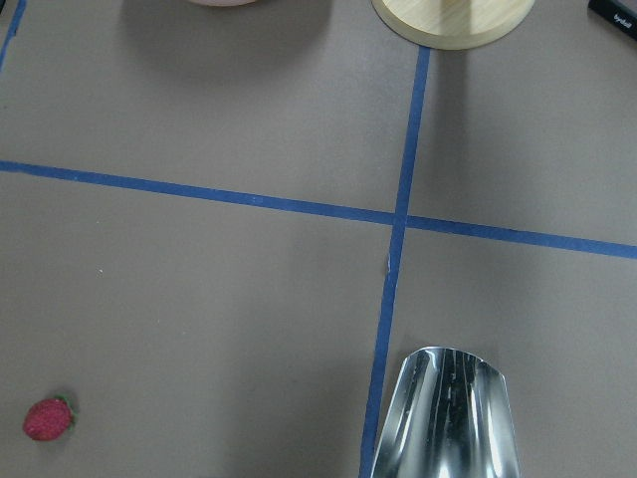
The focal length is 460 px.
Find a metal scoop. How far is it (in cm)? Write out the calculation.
Pixel: (448, 428)
Edge pixels: (388, 412), (510, 412)
Size in the image = 510 - 388 = 122 px
Actual size ≈ 8.6 cm
Distance = focal length · actual size / size in the image = 460 · 8.6 / 122 = 32.4 cm
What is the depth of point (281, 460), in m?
0.348
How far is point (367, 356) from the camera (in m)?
0.357
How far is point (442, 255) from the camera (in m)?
0.368
